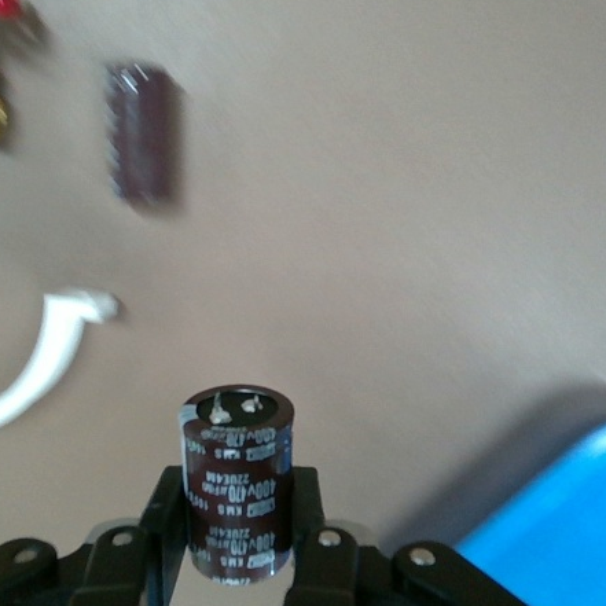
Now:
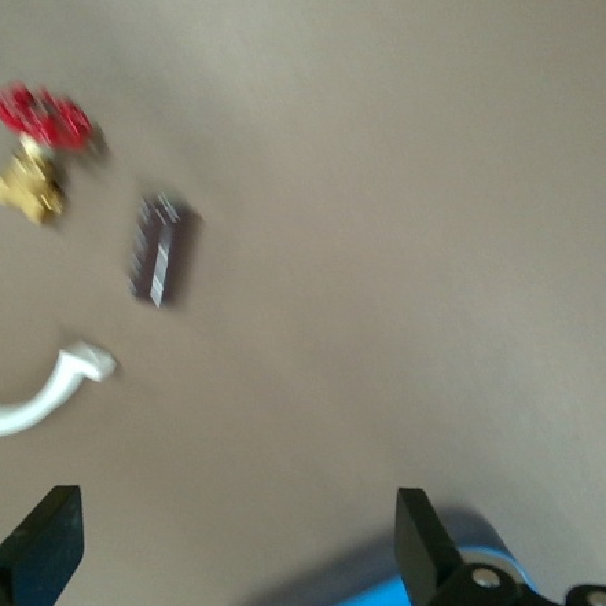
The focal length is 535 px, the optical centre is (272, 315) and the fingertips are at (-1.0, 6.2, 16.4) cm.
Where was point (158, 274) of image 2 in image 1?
[144, 163]
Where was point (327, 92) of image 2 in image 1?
out of view
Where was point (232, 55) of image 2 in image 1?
out of view
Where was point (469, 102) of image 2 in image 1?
out of view
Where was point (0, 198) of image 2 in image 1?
out of view
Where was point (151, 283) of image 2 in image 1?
[139, 176]
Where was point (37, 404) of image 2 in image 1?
[33, 376]
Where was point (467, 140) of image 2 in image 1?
out of view
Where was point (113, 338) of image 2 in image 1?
[106, 273]
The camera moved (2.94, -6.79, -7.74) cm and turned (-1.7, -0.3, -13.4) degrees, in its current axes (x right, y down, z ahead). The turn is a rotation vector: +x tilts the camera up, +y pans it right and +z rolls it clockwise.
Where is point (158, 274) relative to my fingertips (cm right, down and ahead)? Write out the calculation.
Match in image 1: (144, 163)
Lens distortion: small
Without the rotation = (144, 163) rotated by (1.7, 0.3, 13.4) degrees = (187, 120)
Disparity in y = 120 − 274 = -154 px
Pixels from centre = 120 − 315 = -195 px
Depth = (focal length × move down − pixels from centre × move ahead) / disparity = (535 × (-6.79) − (-195) × (-7.74)) / (-154) = (-3632.65 − 1509.3) / (-154) = -5141.95 / (-154) = 33.4 cm
Right of the camera = (x − centre x) × depth / focal length = (158 − 272) × 33.4 / 535 = -7.1 cm
Down from the camera = (y − centre y) × depth / focal length = (274 − 315) × 33.4 / 535 = -2.6 cm
Offset = (right, down, depth) − fingertips = (-7.1, -2.6, 33.4) − (-1.0, 6.2, 16.4) = (-6.1, -8.8, 17.0) cm
Between the fingers? no
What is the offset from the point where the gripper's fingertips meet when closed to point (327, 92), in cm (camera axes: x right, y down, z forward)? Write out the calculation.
Match in image 1: out of view, so can't triangulate
Estimated depth ≈ 31.3 cm
Right of the camera = (x − centre x) × depth / focal length = (327 − 272) × 31.3 / 535 = 3.2 cm
Down from the camera = (y − centre y) × depth / focal length = (92 − 315) × 31.3 / 535 = -13.0 cm
Offset = (right, down, depth) − fingertips = (3.2, -13.0, 31.3) − (-1.0, 6.2, 16.4) = (4.2, -19.2, 14.9) cm
Between the fingers? no
